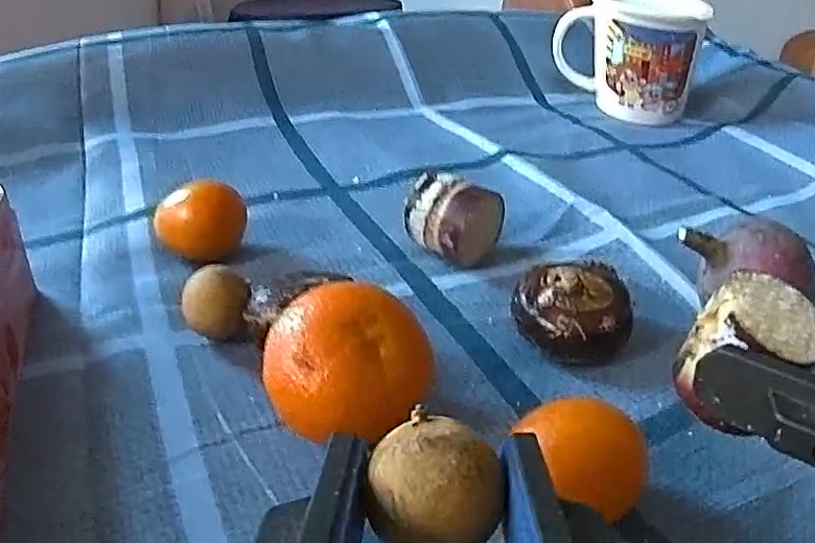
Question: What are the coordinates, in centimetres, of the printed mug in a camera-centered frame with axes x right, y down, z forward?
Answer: (16.4, -16.6, 43.9)

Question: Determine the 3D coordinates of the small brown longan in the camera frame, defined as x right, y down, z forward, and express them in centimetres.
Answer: (0.1, 3.3, 10.0)

